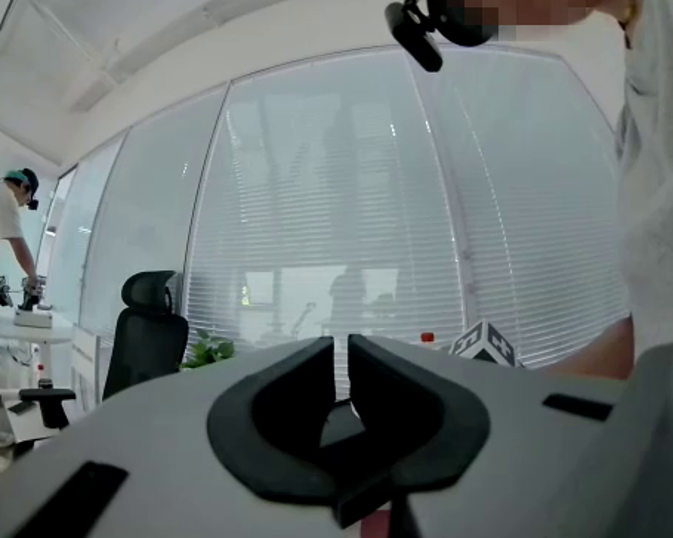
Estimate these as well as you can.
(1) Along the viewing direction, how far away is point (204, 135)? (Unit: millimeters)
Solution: 1009 millimeters
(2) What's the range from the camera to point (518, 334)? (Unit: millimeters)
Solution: 616 millimeters
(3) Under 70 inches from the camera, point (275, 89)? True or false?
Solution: true
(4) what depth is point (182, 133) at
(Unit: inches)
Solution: 41.7 inches
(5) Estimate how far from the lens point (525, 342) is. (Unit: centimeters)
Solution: 60.6 centimeters
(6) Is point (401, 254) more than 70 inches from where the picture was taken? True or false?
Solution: false
